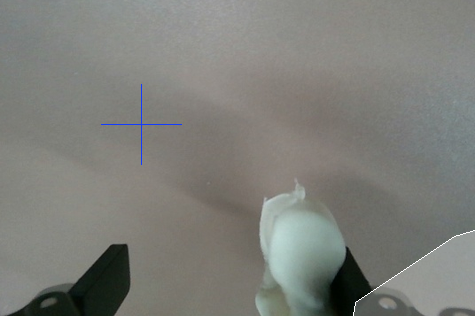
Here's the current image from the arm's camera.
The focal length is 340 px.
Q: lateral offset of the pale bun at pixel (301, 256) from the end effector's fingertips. 1.2in right.
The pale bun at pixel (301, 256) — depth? 5.1in.
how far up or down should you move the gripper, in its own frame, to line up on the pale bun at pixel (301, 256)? 0.8in up.
